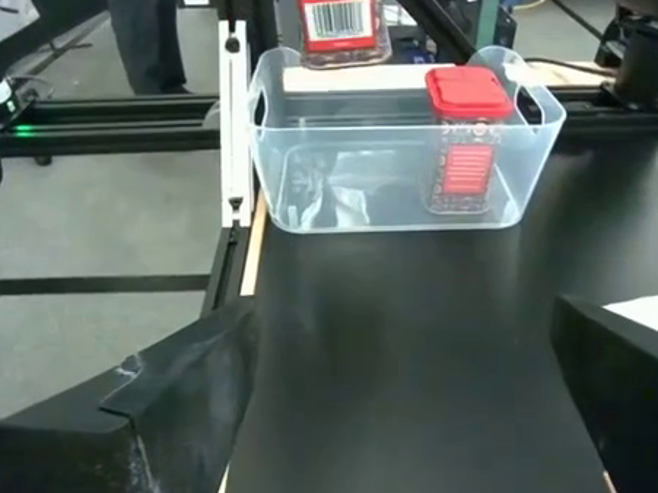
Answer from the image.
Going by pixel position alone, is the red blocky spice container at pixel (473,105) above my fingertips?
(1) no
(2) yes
2
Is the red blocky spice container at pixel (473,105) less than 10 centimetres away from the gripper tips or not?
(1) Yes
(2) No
2
